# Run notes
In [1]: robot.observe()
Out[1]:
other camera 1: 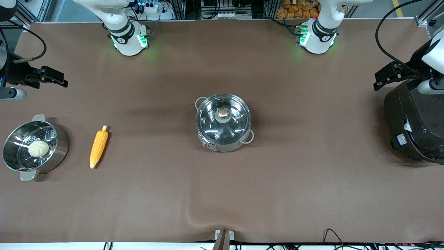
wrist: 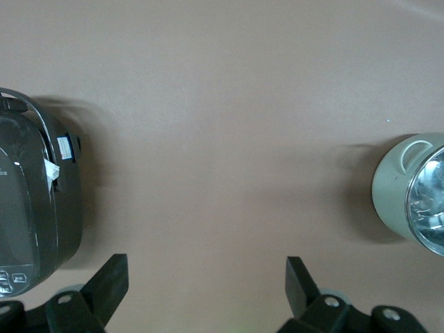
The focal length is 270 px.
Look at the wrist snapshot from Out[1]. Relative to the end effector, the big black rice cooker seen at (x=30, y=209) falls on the left.
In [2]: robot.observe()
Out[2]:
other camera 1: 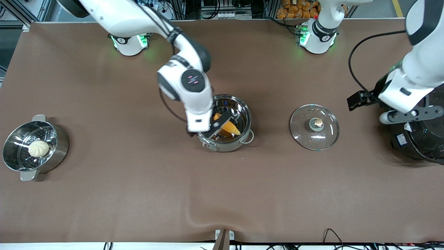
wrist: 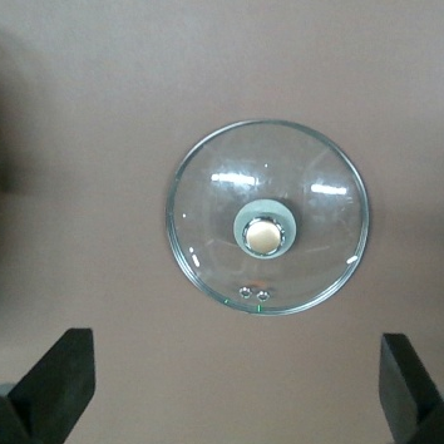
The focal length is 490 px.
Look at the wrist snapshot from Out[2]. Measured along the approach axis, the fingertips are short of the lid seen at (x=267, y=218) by 36 cm.
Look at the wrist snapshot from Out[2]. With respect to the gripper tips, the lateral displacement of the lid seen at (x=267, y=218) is 1 cm right.
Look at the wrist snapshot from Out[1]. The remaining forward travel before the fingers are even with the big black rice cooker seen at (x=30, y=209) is 29 cm.
